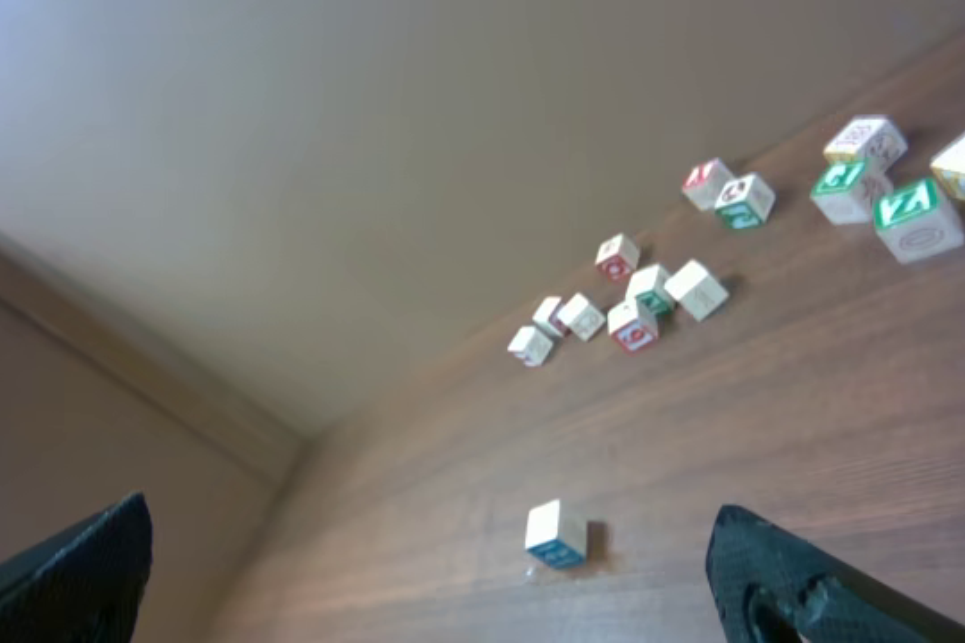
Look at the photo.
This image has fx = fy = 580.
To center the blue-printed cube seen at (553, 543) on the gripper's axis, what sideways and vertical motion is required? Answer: Right 8.0 centimeters and down 22.3 centimeters.
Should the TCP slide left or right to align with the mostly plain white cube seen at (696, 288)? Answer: Right.
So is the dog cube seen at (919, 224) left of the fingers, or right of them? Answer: Right.
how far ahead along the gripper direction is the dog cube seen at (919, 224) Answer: About 24.5 centimeters.
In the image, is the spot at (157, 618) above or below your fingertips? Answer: Below.
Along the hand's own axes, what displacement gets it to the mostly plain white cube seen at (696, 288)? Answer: Right 20.0 centimeters, down 9.0 centimeters and forward 34.0 centimeters.
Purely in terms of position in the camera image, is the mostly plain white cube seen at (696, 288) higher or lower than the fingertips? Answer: Higher.
